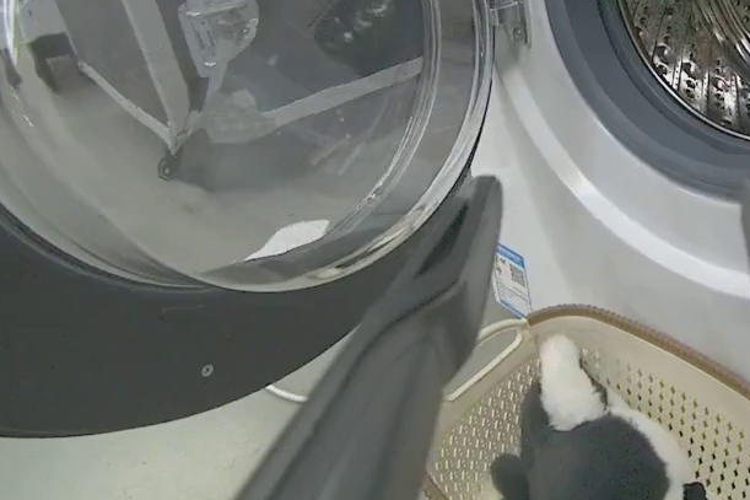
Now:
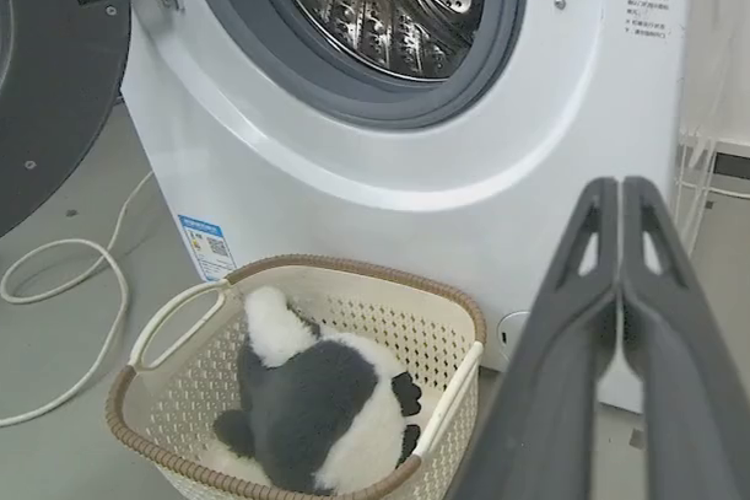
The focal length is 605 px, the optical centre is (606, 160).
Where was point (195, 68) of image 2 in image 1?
[531, 103]
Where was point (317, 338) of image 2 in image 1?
[605, 408]
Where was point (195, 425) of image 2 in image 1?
[475, 464]
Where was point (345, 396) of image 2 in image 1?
[635, 495]
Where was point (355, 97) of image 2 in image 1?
[685, 153]
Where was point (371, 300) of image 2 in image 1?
[663, 375]
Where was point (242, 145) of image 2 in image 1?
[562, 186]
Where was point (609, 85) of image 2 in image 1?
out of view
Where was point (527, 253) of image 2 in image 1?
out of view
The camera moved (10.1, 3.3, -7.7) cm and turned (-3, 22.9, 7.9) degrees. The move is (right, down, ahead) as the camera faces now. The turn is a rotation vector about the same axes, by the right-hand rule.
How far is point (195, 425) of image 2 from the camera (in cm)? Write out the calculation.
Match in image 1: (475, 464)
Lens distortion: too large to triangulate
Depth by eye: about 58.7 cm
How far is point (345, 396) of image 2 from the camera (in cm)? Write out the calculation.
Match in image 1: (635, 495)
Lens distortion: small
Without the rotation = (635, 495) rotated by (3, -22.9, -7.9) degrees = (434, 479)
Disparity in x = 434 - 345 = 89 px
Pixels from centre = 434 - 606 = -172 px
Depth = (focal length * move right - pixels from centre * move ahead) / disparity = (605 * 10.1 - (-172) * (-7.7)) / 89 = (6110.5 - 1324.4) / 89 = 4786.1 / 89 = 53.8 cm
